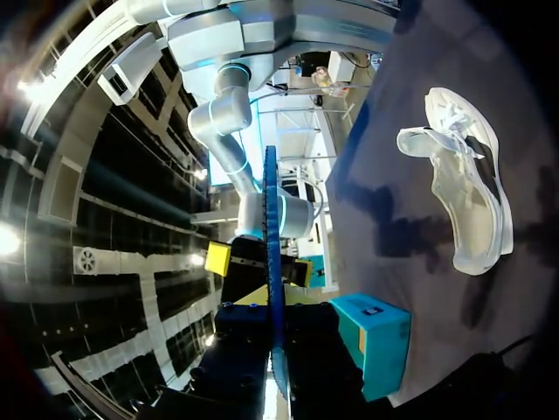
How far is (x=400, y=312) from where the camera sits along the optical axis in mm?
362

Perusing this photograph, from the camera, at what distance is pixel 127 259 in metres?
3.010

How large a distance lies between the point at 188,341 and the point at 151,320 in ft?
6.262

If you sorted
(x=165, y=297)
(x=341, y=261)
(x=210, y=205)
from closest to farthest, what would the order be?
1. (x=341, y=261)
2. (x=165, y=297)
3. (x=210, y=205)

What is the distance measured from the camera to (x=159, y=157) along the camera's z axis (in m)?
4.005

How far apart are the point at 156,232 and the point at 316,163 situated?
424.1cm

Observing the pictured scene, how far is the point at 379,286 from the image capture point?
518 millimetres

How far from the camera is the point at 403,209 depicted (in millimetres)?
390

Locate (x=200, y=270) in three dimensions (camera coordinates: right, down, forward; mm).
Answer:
(-2762, 2008, 5978)

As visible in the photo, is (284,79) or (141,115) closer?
(284,79)

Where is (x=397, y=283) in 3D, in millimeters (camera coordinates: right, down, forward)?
(337, 192, 414)

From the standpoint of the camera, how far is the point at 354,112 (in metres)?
1.935

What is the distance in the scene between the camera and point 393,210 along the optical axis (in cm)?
44.0

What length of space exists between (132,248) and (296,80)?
4736 mm

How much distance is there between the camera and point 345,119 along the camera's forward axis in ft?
7.256

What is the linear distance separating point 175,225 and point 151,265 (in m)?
1.448

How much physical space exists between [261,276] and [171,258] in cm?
543.0

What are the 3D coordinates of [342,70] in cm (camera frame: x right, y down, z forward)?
(77.2, -171.1, 160.3)

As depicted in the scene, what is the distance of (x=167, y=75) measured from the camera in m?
3.232

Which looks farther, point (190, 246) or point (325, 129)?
point (190, 246)

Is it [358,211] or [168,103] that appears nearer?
[358,211]

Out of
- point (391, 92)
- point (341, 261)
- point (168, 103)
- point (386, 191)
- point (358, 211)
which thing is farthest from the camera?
point (168, 103)

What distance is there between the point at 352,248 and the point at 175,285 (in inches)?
214.17
